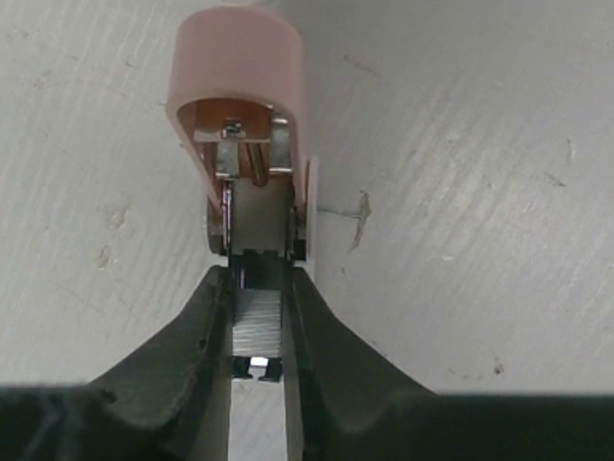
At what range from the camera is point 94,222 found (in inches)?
6.76

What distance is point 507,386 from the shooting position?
0.178m

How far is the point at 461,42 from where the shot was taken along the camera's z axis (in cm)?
15.6

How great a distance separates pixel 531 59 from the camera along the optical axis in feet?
0.514

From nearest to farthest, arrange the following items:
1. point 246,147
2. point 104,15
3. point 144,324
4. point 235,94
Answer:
1. point 235,94
2. point 246,147
3. point 104,15
4. point 144,324

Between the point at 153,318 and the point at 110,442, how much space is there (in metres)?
0.142

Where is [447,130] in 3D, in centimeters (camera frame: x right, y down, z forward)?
(3.6, -2.6, 16.2)

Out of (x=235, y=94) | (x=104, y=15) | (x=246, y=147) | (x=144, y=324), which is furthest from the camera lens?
(x=144, y=324)

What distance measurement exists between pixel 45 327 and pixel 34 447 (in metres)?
0.162

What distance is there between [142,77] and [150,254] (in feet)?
0.161

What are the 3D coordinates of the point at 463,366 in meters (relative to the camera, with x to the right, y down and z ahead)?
(0.043, 0.038, 0.177)

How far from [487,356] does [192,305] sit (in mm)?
96

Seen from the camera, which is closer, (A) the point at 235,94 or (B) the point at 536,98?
(A) the point at 235,94

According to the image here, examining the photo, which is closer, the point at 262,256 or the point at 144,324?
the point at 262,256

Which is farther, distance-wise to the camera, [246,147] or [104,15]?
[104,15]

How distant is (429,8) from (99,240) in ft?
0.355

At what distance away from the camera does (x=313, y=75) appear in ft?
0.525

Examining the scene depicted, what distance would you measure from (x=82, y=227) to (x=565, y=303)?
13.4cm

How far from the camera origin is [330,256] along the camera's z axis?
0.171 meters

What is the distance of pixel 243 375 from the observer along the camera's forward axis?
0.161 m

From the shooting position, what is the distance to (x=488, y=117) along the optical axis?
161mm

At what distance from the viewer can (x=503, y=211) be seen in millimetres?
166

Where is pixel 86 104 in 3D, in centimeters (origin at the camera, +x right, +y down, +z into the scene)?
(-6.0, -3.4, 16.4)
